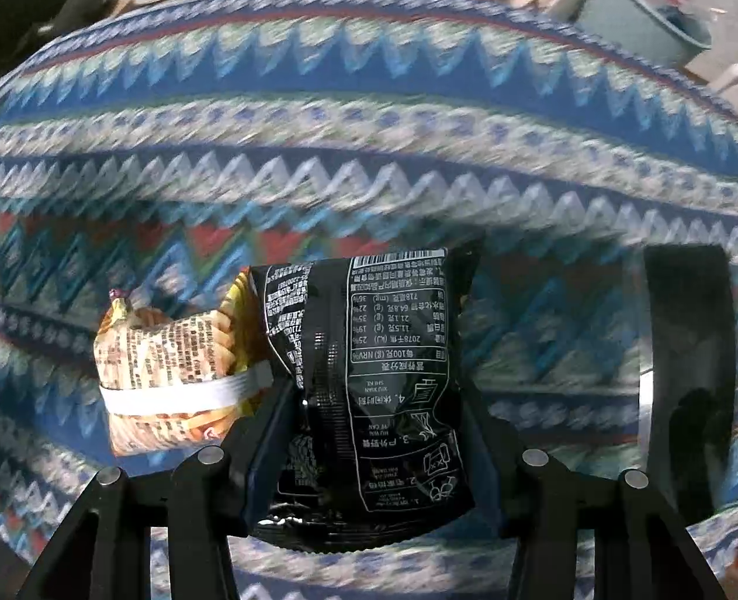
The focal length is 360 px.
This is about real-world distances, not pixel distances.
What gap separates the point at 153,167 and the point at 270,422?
5.91 inches

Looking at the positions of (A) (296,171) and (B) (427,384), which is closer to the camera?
(B) (427,384)

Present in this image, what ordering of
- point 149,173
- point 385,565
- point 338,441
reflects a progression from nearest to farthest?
1. point 338,441
2. point 385,565
3. point 149,173

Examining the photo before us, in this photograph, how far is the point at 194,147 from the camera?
15.6 centimetres

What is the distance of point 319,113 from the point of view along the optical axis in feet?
0.505

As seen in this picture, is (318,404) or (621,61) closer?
(318,404)

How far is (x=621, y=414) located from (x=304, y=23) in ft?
0.827

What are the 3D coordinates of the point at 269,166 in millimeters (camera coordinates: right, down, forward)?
(-46, -62, 155)

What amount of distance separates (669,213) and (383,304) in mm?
170

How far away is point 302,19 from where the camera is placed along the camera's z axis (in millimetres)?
147

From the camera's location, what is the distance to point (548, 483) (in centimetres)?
6.3

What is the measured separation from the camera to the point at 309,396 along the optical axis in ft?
0.330

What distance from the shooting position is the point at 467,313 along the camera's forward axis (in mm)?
148

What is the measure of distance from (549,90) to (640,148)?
63mm

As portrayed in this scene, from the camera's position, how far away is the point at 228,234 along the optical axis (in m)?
0.155

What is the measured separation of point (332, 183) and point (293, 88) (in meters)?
0.057

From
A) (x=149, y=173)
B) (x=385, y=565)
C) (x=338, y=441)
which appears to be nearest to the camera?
(x=338, y=441)

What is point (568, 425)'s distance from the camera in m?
0.138

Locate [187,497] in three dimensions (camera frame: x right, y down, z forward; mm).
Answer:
(-38, 41, 60)

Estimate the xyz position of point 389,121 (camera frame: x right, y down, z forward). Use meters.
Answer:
(0.009, -0.082, 0.152)

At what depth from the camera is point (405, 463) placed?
0.304 ft

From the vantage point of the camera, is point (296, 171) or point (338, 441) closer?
point (338, 441)

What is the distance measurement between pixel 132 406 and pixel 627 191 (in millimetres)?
240
